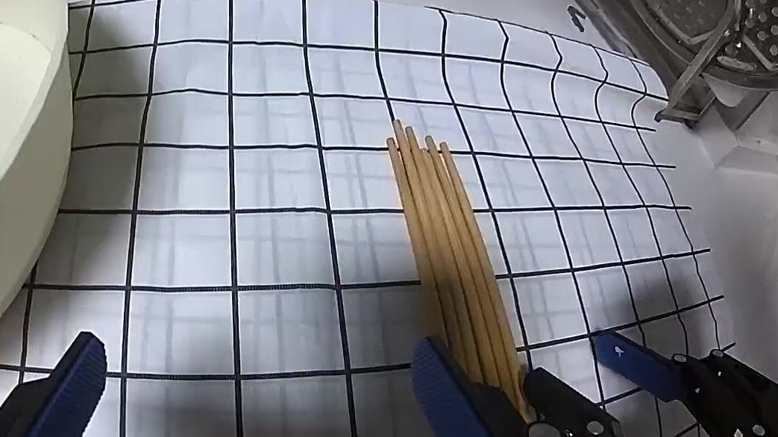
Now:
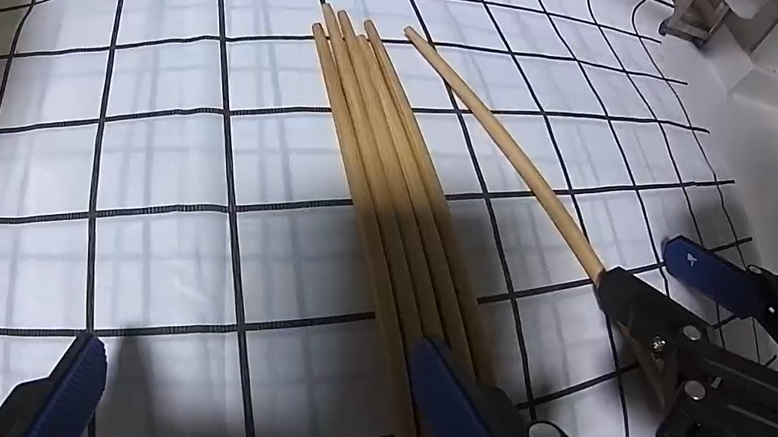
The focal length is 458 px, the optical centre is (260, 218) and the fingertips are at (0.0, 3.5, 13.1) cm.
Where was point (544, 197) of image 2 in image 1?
[551, 275]
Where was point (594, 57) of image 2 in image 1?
[597, 153]
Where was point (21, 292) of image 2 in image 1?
[176, 347]
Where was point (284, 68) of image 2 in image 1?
[367, 176]
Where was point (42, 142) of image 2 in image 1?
[183, 226]
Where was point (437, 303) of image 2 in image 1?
[477, 353]
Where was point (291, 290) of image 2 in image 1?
[380, 346]
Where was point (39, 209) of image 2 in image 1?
[187, 281]
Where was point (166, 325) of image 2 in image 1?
[296, 371]
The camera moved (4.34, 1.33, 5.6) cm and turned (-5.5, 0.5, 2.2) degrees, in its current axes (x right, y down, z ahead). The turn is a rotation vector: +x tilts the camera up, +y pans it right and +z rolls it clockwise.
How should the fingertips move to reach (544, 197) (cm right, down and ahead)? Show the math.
Match in image 1: (551, 275)
Lens distortion: too large to triangulate
Depth ≈ 15.9 cm
Right of the camera ≈ 11.4 cm
Down from the camera ≈ -0.8 cm
From the fingertips = (right, down, depth) − fingertips = (11.4, -0.8, 15.9) − (0.0, 3.5, 13.1) = (11.4, -4.3, 2.8) cm
Would the fingertips close on that exact spot? no
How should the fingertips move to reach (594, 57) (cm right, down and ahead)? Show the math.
Match in image 1: (597, 153)
Lens distortion: too large to triangulate
Depth ≈ 20.0 cm
Right of the camera ≈ 19.3 cm
Down from the camera ≈ -9.3 cm
From the fingertips = (right, down, depth) − fingertips = (19.3, -9.3, 20.0) − (0.0, 3.5, 13.1) = (19.3, -12.8, 6.9) cm
Would the fingertips close on that exact spot? no
